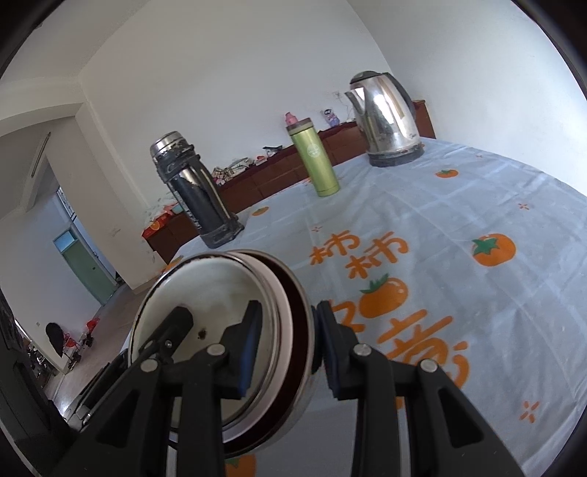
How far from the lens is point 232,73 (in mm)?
1874

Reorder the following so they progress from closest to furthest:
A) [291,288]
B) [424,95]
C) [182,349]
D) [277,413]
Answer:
[277,413]
[291,288]
[182,349]
[424,95]

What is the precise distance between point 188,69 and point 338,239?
9.298 ft

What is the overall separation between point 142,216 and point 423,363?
11.229 ft

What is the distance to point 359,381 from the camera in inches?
2.61

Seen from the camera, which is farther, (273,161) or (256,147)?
(256,147)

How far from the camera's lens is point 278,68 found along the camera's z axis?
73.22 inches

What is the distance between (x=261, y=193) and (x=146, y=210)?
5.606 ft

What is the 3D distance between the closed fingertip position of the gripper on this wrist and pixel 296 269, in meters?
0.204

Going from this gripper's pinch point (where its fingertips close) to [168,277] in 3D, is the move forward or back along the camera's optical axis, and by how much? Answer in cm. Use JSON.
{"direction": "forward", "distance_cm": 2.0}

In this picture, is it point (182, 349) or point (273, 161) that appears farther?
point (273, 161)

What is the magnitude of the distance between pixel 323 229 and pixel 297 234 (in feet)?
0.185

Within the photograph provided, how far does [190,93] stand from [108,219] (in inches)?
90.62

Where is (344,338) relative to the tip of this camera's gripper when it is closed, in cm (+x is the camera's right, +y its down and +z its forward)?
(2.3, 0.0, -4.3)

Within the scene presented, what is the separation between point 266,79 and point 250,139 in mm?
741

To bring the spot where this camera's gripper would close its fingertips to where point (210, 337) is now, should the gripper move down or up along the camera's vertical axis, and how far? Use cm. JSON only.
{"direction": "down", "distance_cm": 2.6}

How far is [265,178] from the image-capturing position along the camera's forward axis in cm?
217.6

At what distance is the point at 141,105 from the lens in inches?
77.07

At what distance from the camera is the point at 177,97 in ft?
6.459

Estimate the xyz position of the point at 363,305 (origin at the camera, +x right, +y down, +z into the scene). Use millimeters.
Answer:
(80, 56, 222)

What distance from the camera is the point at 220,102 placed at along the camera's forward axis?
6.744 ft

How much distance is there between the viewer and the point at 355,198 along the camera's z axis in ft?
1.419

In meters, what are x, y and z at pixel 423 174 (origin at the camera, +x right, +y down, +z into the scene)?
(0.277, -0.155, 0.375)

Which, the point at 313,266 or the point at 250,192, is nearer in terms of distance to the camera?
the point at 313,266

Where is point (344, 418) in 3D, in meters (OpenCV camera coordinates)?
(0.044, 0.128, 0.134)

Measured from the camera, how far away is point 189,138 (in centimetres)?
225.1

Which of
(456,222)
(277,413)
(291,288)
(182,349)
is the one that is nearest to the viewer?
(277,413)
